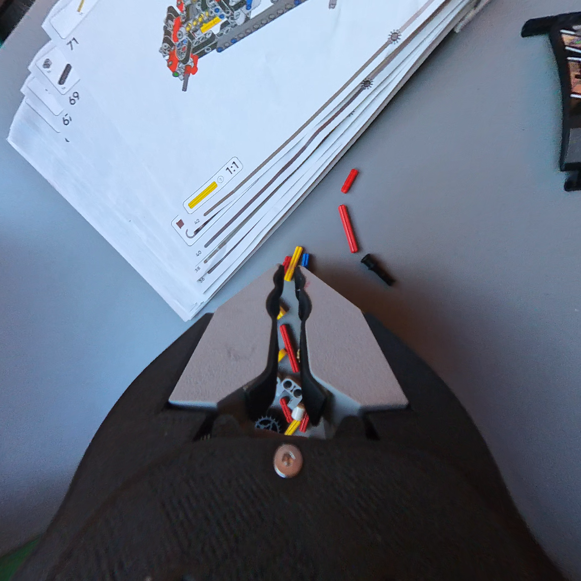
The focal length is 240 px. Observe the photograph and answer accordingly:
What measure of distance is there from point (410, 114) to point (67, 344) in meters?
0.28

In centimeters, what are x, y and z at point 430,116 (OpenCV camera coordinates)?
(8.8, -11.0, 15.4)

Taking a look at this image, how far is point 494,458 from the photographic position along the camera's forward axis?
0.490 ft

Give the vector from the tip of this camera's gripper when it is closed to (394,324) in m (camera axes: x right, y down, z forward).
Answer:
(0.067, 0.036, 0.003)

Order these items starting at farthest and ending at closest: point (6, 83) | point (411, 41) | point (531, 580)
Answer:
1. point (6, 83)
2. point (411, 41)
3. point (531, 580)

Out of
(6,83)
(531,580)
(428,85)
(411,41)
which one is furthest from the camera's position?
(6,83)

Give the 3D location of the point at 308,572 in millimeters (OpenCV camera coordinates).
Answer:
(3, 43, 37)

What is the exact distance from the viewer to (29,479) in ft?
0.57

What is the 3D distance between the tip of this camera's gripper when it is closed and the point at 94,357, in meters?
0.15

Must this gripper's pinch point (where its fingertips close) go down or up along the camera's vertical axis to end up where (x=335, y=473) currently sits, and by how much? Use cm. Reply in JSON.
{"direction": "down", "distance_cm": 5.1}

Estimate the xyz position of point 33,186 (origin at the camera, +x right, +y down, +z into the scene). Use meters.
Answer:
(-0.185, -0.075, 0.176)

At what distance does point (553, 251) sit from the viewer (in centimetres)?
14.7

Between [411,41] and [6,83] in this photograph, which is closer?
[411,41]

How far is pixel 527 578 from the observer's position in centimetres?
3.8

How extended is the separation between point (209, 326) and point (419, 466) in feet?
0.24

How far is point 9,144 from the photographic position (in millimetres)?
177

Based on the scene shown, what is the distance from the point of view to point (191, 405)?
6.4cm

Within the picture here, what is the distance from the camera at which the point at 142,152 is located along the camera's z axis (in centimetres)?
16.7

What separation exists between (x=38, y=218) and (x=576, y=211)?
354 mm

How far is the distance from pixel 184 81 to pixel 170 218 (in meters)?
0.09

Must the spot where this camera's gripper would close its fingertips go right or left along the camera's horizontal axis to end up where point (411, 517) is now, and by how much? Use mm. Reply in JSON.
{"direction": "right", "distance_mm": 21}

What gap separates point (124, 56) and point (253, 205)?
0.14 meters

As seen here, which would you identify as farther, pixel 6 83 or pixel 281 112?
pixel 6 83

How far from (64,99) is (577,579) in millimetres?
451

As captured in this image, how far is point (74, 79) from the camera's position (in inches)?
6.74

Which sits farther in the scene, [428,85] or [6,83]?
[6,83]

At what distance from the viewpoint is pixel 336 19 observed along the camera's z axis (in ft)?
0.44
